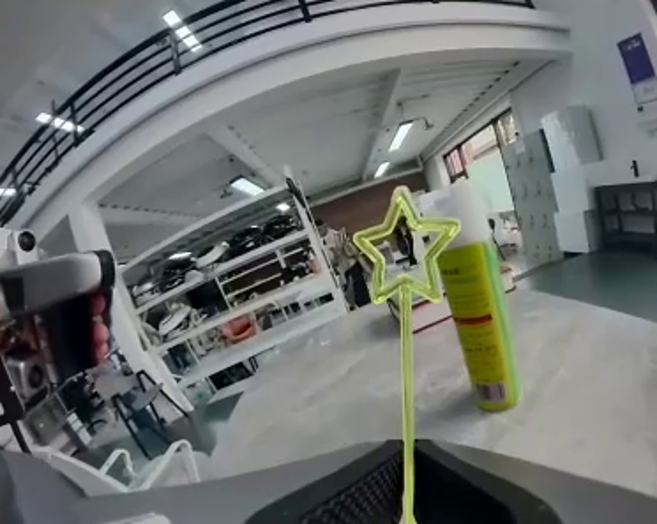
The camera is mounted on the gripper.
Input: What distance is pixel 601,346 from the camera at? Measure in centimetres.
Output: 20.6 centimetres
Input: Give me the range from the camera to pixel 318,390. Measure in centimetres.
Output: 44.6 centimetres
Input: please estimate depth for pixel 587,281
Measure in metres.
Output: 1.612 metres
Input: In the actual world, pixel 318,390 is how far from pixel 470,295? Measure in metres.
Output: 0.345 metres
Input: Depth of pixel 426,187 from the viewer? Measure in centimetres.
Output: 539.8 centimetres
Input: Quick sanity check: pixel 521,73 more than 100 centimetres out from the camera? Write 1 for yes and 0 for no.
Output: 1
